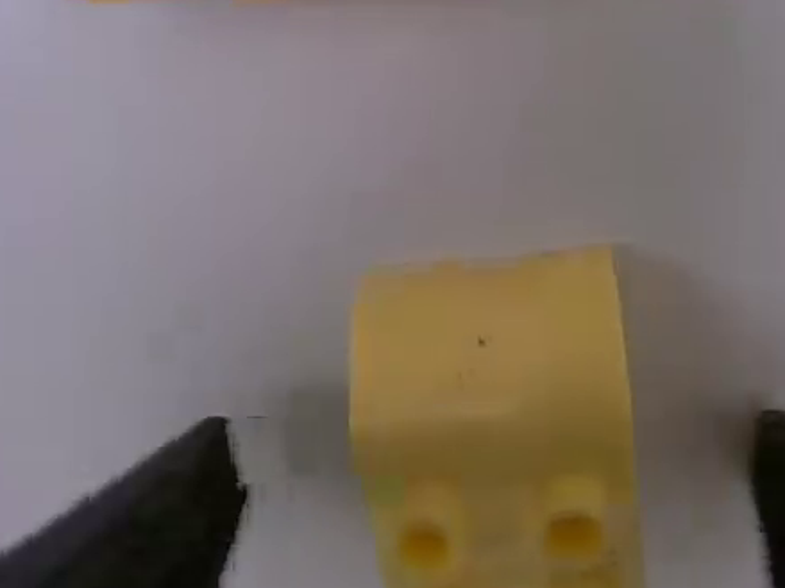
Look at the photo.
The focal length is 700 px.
Operator: What move in the plane at right angles to the fingers makes the tool tip face the small pale-yellow block seen at (494, 378) head-on? Use centimeters. Use a full sentence.
Robot: Lining up the fingers on the small pale-yellow block seen at (494, 378) means moving them 0.0 centimeters to the left and 2.4 centimeters up.
Operator: If I'm looking through this camera, how far away is the small pale-yellow block seen at (494, 378)? Use centimeters. Use a full sentence.
Robot: From the lens, the small pale-yellow block seen at (494, 378) is about 7.3 centimeters away.
